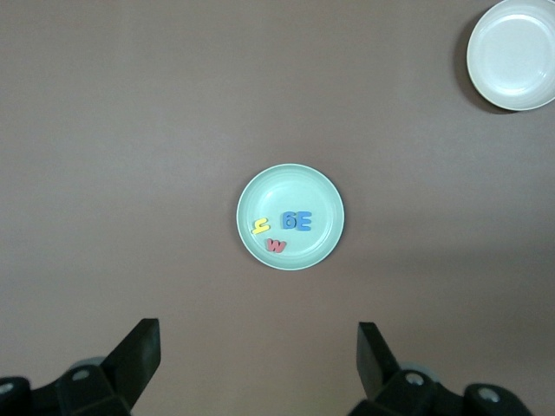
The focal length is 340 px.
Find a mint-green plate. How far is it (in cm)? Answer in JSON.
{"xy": [291, 188], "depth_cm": 64.4}
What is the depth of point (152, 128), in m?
0.642
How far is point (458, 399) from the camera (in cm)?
10.2
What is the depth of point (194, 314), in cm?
67.2
